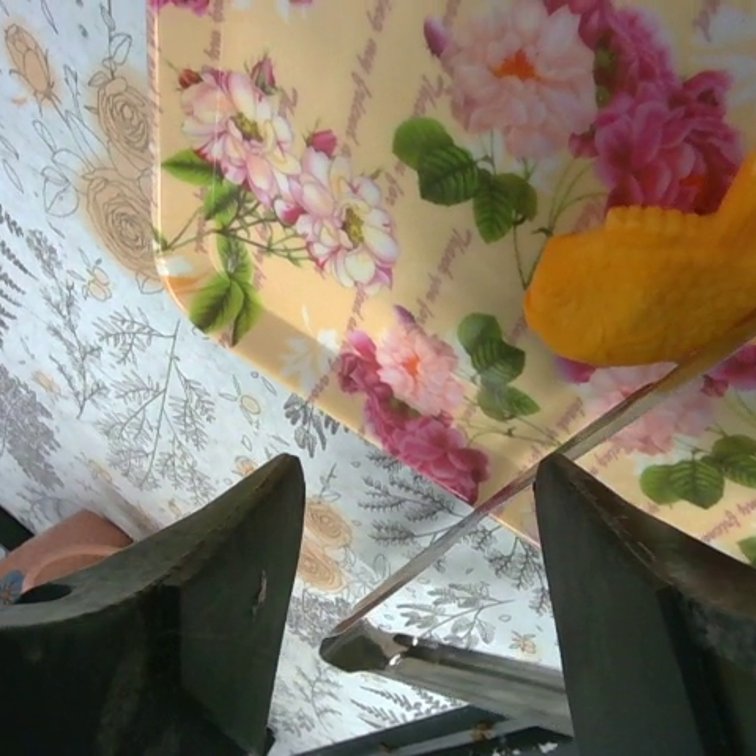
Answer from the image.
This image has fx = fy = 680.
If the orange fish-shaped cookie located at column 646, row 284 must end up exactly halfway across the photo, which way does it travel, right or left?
left

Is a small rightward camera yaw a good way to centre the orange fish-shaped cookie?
yes

